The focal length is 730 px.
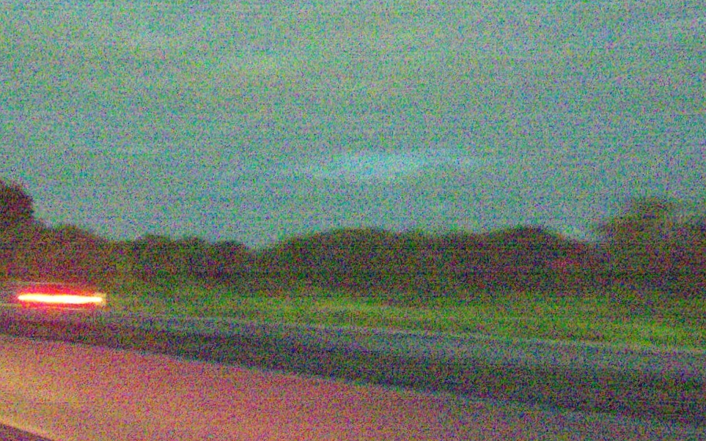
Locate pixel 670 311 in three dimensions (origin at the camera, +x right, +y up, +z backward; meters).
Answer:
(11.26, -3.15, -25.65)

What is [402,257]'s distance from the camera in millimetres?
34395

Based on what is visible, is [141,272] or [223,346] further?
[141,272]

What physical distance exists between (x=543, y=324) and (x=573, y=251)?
3866 mm

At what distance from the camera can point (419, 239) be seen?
1350 inches

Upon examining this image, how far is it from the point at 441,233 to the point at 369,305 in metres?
4.86

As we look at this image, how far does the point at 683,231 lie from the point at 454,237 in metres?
10.2

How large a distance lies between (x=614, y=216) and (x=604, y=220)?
428mm

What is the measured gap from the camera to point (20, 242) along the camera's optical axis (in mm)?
64207

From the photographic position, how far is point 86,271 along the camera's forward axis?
2149 inches

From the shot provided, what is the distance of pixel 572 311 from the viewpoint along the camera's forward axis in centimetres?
2797

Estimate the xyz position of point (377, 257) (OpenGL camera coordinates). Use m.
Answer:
(1.22, -1.78, -35.49)

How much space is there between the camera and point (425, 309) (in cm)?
3251

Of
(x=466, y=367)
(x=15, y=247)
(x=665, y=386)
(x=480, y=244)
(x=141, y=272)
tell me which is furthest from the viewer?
(x=15, y=247)

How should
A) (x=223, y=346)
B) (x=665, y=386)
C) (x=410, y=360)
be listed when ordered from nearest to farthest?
(x=665, y=386) → (x=410, y=360) → (x=223, y=346)

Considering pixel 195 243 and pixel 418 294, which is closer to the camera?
pixel 418 294

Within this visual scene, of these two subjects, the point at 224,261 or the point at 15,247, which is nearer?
the point at 224,261

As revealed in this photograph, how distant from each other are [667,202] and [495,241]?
7433 millimetres

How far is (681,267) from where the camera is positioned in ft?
84.9

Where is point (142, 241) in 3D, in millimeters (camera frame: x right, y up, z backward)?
(-15021, -1497, -52514)

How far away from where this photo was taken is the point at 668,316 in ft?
83.5

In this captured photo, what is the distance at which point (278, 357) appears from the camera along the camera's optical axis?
8.64m

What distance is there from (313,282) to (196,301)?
8.68m
